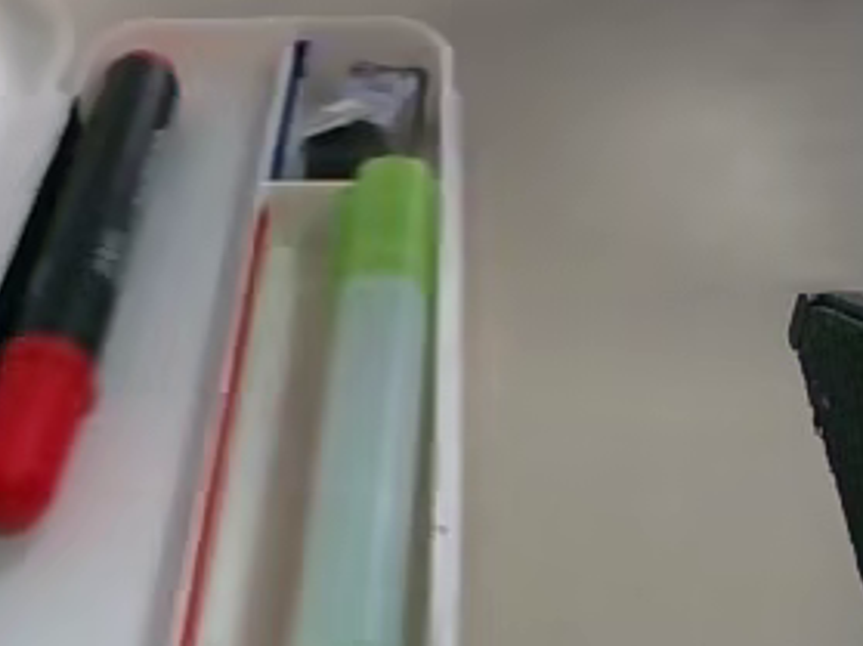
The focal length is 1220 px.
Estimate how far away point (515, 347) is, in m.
0.238
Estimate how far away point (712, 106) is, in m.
0.285
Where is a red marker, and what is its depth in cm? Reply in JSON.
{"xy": [38, 397], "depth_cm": 22.1}
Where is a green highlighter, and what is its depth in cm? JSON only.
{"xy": [347, 632], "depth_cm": 17.2}
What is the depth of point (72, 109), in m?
0.284
